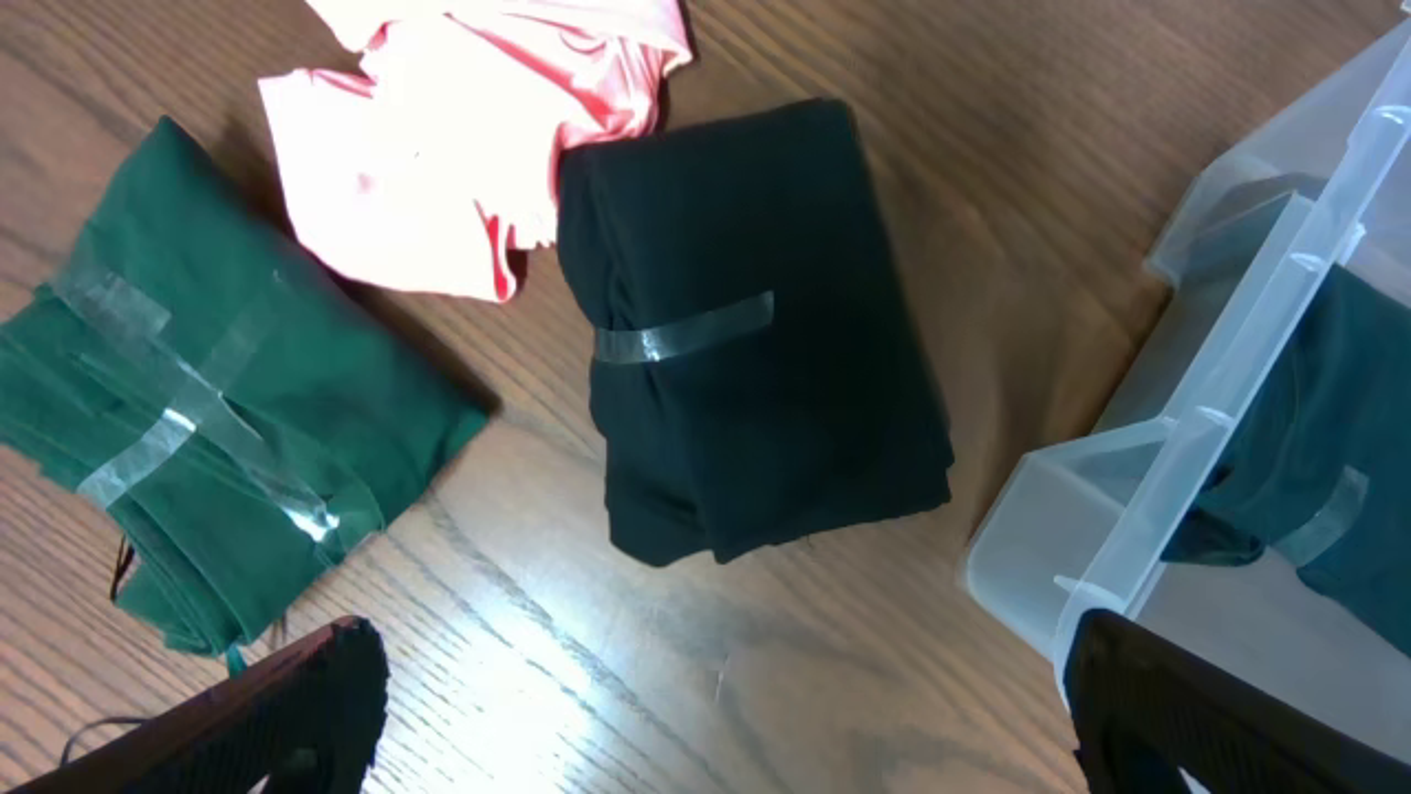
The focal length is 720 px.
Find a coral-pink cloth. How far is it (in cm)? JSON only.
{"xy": [508, 80], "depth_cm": 27.8}
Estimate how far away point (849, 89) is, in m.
0.331
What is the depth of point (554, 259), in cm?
32.0
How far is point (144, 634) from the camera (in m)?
0.301
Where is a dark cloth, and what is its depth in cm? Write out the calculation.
Position in the image: (777, 431)
Endpoints: (706, 127), (790, 540)
Size in pixels = √((790 - 706)² + (540 - 127)²) = 421 px
True size ≈ 16.4 cm
Depth = focal length × true size / size in pixels = 720 × 16.4 / 421 = 28.0 cm
